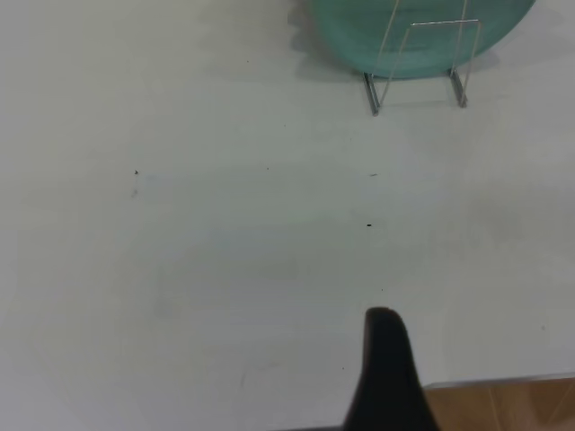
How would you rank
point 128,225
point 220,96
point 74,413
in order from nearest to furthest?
point 74,413
point 128,225
point 220,96

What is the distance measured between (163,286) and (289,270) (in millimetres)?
104

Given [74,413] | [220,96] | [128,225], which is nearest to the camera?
[74,413]

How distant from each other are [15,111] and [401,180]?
374 millimetres

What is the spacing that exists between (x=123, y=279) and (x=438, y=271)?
0.26 metres

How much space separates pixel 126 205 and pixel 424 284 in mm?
266

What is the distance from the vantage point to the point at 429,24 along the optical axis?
503 millimetres

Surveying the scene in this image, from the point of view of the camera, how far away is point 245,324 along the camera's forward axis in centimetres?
43.7

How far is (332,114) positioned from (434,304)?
206 millimetres

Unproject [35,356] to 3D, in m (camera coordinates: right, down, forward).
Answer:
(-0.200, 0.105, 0.430)

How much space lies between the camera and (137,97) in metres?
0.54

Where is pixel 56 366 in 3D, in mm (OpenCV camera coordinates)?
(-182, 111, 426)

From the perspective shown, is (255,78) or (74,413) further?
(255,78)

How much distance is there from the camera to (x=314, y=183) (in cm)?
49.5

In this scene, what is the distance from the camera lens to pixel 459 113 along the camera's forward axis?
52.7 cm

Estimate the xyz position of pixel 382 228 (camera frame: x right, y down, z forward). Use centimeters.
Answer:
(7.6, 0.5, 47.3)

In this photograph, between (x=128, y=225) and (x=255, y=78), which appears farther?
(x=255, y=78)

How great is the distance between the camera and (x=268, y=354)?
427 mm

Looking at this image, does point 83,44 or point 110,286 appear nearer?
point 110,286

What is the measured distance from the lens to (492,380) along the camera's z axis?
1.365ft

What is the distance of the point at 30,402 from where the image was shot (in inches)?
16.33

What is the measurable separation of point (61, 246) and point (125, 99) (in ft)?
0.53

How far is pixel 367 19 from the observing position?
0.49m
